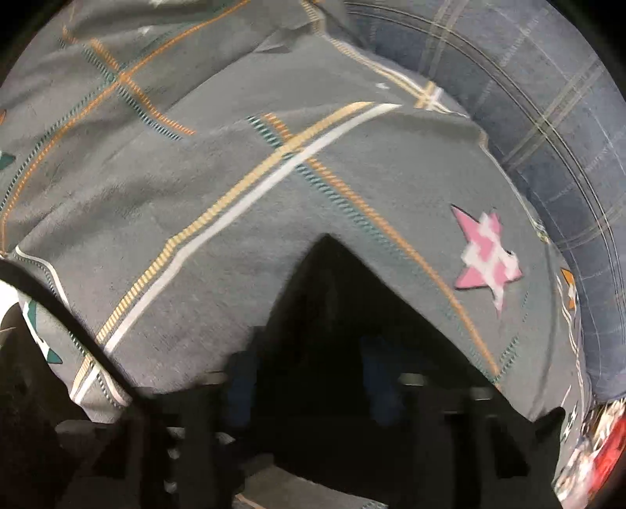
Input: If you measured straight from the spot at pixel column 334, row 118 to the spot at pixel column 435, row 302 with a ruler, what would you get?
Output: 11.9cm
Input: Is the spot at pixel column 260, row 67 nearer than 8cm to the camera or not? Answer yes or no.
Output: no
Input: If I drew a straight line from the spot at pixel column 405, row 117 to the spot at pixel column 279, row 84, how long would it be?
Output: 9.1cm
Input: The spot at pixel column 405, row 117 nearer to the lens than the spot at pixel column 435, row 302? Answer yes or no.
Output: no
Input: Say how far the spot at pixel column 260, row 67 is from the spot at pixel column 344, row 203.
Output: 13.4cm
Input: How far does the camera sit from the spot at pixel column 344, row 203?
Output: 11.1cm
Input: Give me the range from the camera to the spot at pixel column 312, row 133.
Output: 11.8cm
